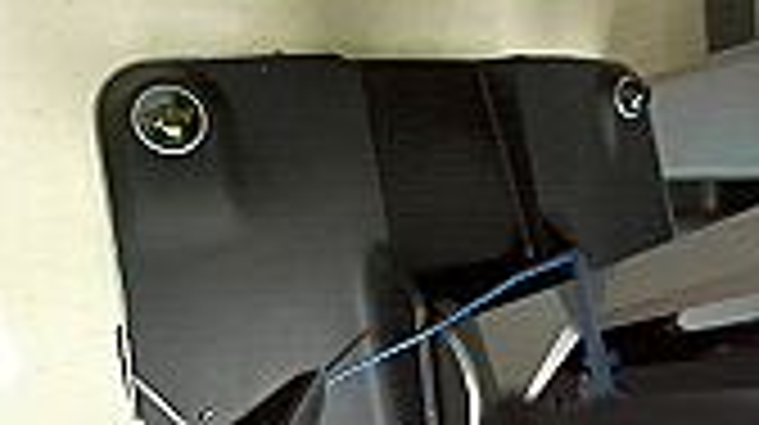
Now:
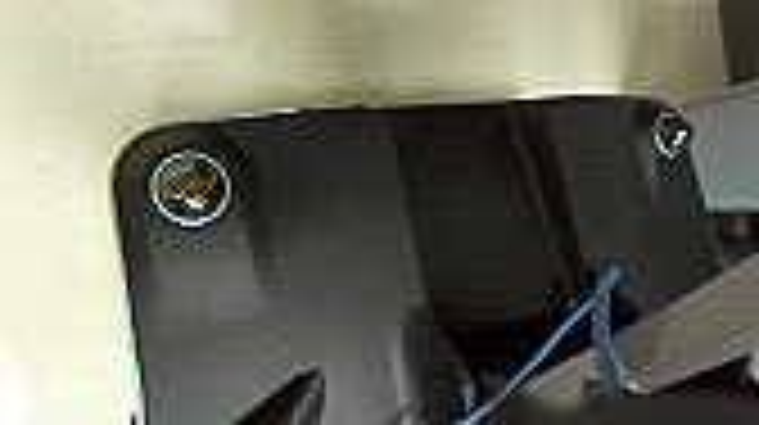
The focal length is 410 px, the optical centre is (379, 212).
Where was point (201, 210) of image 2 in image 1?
[178, 138]
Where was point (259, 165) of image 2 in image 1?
[235, 103]
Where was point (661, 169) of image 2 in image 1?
[620, 129]
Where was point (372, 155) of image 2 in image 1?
[343, 101]
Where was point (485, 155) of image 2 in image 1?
[454, 110]
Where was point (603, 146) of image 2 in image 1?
[565, 105]
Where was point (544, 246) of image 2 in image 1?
[505, 196]
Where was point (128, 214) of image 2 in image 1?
[112, 143]
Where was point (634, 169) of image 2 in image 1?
[594, 128]
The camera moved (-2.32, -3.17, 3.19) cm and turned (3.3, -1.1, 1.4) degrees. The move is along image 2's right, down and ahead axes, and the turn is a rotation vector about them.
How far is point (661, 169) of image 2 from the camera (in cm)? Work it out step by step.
Same point in image 1: (620, 129)
Lens distortion: small
Corrected for the turn = (620, 129) rotated by (-3.3, 1.1, -1.4) degrees = (626, 147)
Shift in x = 626 - 661 = -35 px
Pixels from centre = 626 - 379 = 247 px
Depth = (focal length * move right - pixels from centre * move ahead) / shift = (410 * (-2.32) - 247 * 3.19) / (-35) = (-951.2 - 787.93) / (-35) = -1739.13 / (-35) = 49.7 cm
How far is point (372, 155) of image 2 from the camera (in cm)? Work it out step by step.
Same point in image 1: (343, 101)
Lens distortion: small
Corrected for the turn = (343, 101) rotated by (-3.3, 1.1, -1.4) degrees = (349, 127)
Shift in y = 127 - 155 = -28 px
Pixels from centre = 127 - 212 = -85 px
Depth = (focal length * move down - pixels from centre * move ahead) / shift = (410 * (-3.17) - (-85) * 3.19) / (-28) = (-1299.7 - (-271.15)) / (-28) = -1028.55 / (-28) = 36.7 cm
